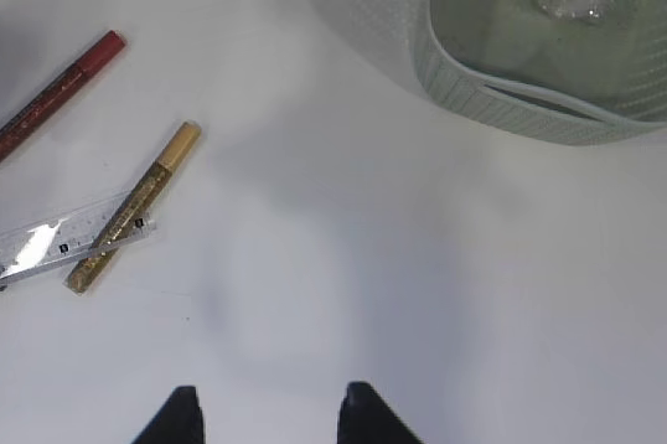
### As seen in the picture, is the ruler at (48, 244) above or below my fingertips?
Above

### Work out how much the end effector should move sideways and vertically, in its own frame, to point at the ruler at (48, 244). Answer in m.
0.136 m left, then 0.073 m down

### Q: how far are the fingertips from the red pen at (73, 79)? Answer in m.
0.337 m

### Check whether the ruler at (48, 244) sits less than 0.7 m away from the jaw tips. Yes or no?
Yes

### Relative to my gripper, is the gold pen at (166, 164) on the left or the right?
Left

